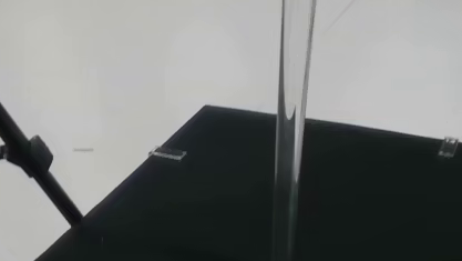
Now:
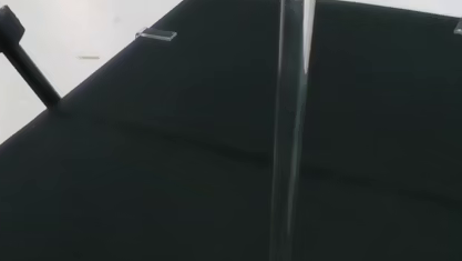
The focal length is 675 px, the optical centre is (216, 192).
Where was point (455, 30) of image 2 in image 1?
[439, 152]
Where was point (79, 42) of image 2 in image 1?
[73, 136]
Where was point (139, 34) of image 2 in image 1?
[151, 153]
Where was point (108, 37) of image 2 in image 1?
[101, 131]
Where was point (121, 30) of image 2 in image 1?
[113, 124]
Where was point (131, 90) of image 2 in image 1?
[148, 209]
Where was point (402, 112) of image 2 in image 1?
[397, 233]
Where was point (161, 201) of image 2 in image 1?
out of view
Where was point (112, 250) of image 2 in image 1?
out of view
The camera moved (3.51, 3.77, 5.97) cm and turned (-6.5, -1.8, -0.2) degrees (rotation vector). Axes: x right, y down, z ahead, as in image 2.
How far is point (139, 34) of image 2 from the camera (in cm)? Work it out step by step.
Match in image 1: (151, 153)
Lens distortion: small
With the camera's turn undone = (151, 153) rotated by (6.5, 1.8, 0.2) degrees = (172, 75)
Parallax in y = 75 − 34 = 41 px
Pixels from centre = 75 − 192 = -117 px
Depth = (focal length × move down − pixels from centre × move ahead) / parallax = (675 × 3.77 − (-117) × 5.97) / 41 = (2544.75 − (-698.49)) / 41 = 3243.24 / 41 = 79.1 cm
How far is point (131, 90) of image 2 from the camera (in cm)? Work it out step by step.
Match in image 1: (148, 209)
Lens distortion: small
With the camera's turn undone = (148, 209) rotated by (6.5, 1.8, 0.2) degrees = (169, 132)
Parallax in y = 132 − 90 = 42 px
Pixels from centre = 132 − 192 = -60 px
Depth = (focal length × move down − pixels from centre × move ahead) / parallax = (675 × 3.77 − (-60) × 5.97) / 42 = (2544.75 − (-358.2)) / 42 = 2902.95 / 42 = 69.1 cm
